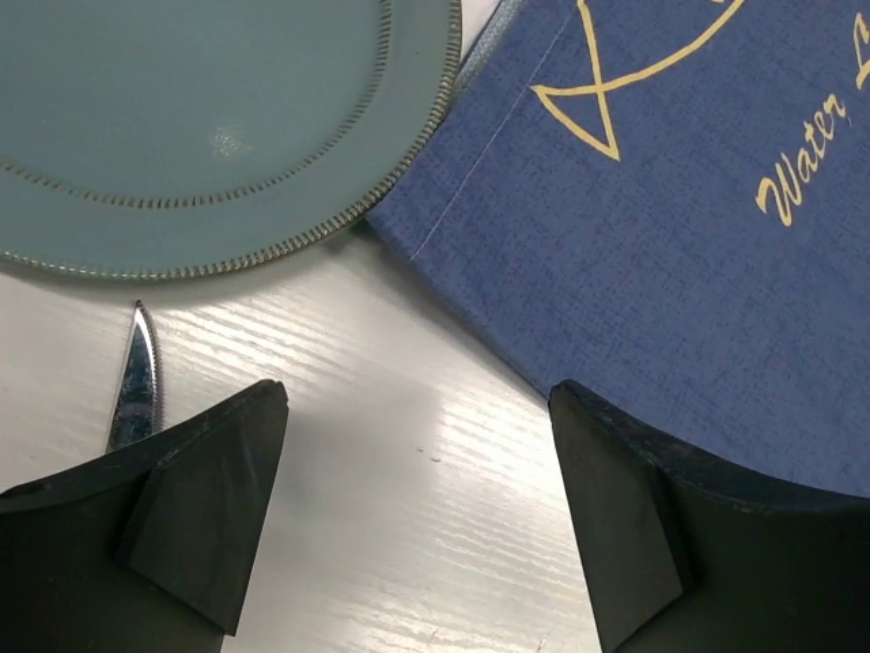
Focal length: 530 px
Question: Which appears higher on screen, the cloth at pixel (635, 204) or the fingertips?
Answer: The cloth at pixel (635, 204)

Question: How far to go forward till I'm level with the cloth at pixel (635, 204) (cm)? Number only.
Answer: 11.3

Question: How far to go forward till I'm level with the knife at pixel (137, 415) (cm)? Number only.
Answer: 0.8

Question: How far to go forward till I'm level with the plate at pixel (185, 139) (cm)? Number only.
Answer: 9.5

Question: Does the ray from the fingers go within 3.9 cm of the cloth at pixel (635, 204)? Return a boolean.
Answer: False

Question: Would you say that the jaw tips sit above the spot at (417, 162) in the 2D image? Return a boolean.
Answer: False

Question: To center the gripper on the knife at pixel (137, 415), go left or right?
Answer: left

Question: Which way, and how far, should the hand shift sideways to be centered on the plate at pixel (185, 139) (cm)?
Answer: left: 8.6

